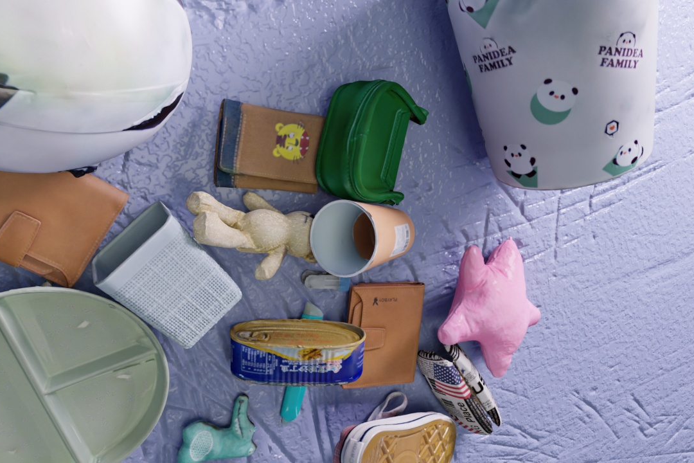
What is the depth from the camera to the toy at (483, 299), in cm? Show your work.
Edges: (511, 237), (444, 344)
Real span across the view ≈ 16.6 cm
Apparent span = sqrt((511 - 444)^2 + (344 - 237)^2) = 126 px
Focal length ≈ 590 px
Depth = focal length * real span / apparent span = 590 * 16.6 / 126 = 77.7 cm
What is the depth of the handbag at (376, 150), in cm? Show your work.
Edges: (386, 80), (352, 200)
Real span across the view ≈ 13.7 cm
Apparent span = sqrt((386 - 352)^2 + (200 - 80)^2) = 125 px
Depth = focal length * real span / apparent span = 590 * 13.7 / 125 = 64.7 cm
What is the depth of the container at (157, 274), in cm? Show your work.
Edges: (118, 234), (208, 331)
Real span across the view ≈ 12.9 cm
Apparent span = sqrt((208 - 118)^2 + (331 - 234)^2) = 132 px
Depth = focal length * real span / apparent span = 590 * 12.9 / 132 = 57.7 cm
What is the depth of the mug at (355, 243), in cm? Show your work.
Edges: (309, 238), (414, 238)
Real span across the view ≈ 11.4 cm
Apparent span = 414 - 309 = 105 px
Depth = focal length * real span / apparent span = 590 * 11.4 / 105 = 64.1 cm
